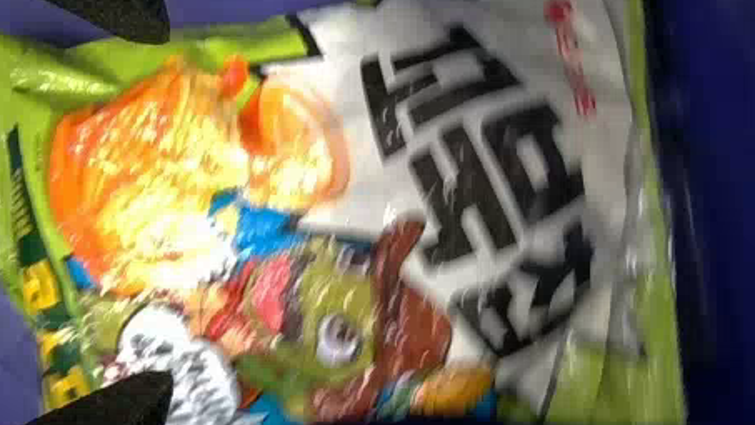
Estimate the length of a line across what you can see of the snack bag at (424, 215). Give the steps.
Actual size ≈ 22.5 cm
Endpoints: (4, 283), (655, 178)
Size in pixels = √((655 − 4)² + (283 − 178)²) = 659 px
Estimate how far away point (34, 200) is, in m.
0.211
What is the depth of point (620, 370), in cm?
21.3
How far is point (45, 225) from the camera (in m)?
0.210
